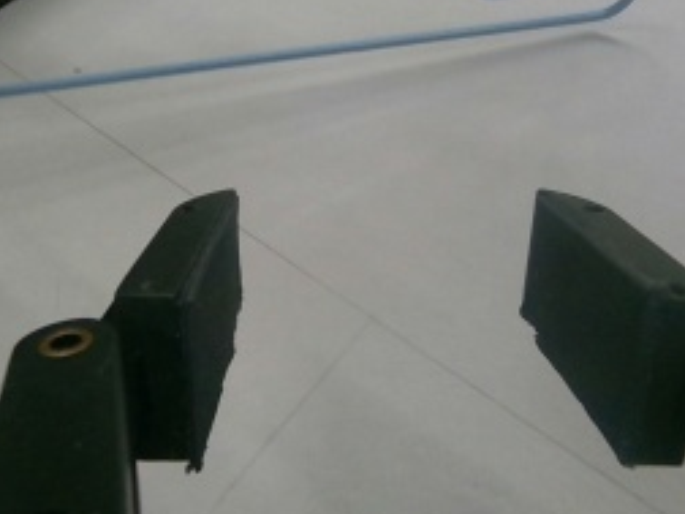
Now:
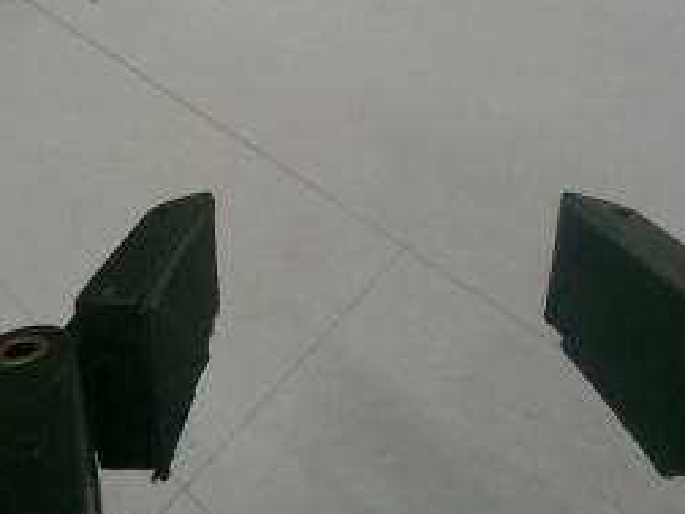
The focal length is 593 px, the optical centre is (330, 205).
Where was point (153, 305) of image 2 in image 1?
on the gripper
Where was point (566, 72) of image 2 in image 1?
[531, 125]
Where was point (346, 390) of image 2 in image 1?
[311, 468]
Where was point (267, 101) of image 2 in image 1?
[240, 169]
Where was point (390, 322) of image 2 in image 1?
[354, 395]
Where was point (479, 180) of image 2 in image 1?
[444, 244]
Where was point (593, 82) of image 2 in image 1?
[558, 135]
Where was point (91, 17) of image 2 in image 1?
[74, 88]
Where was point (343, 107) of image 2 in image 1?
[313, 171]
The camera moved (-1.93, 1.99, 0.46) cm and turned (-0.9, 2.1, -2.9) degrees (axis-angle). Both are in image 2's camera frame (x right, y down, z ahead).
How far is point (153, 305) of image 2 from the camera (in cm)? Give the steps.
Same point in image 1: it moves with the camera, so can't triangulate
Depth by eye: about 7.0 cm
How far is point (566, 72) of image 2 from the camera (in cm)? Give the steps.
Same point in image 1: (531, 125)
Lens distortion: small
With the camera's turn undone = (531, 125) rotated by (0.9, -2.1, 2.9) degrees = (511, 126)
Disparity in x = 511 - 566 = -55 px
Pixels from centre = 511 - 330 = 181 px
Depth = (focal length * move right - pixels from centre * move ahead) / disparity = (593 * (-1.93) - 181 * 0.46) / (-55) = (-1144.49 - 83.26) / (-55) = -1227.75 / (-55) = 22.3 cm
